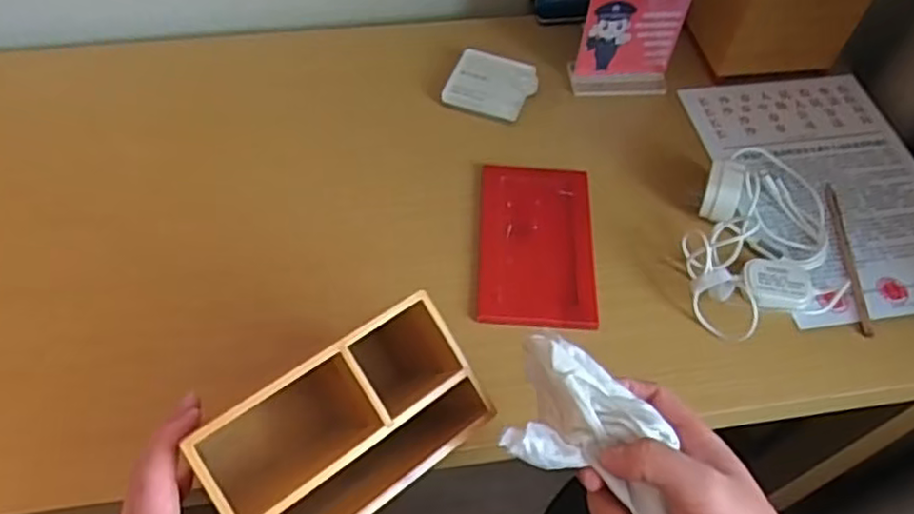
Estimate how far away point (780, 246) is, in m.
0.573
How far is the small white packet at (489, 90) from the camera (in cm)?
68.5
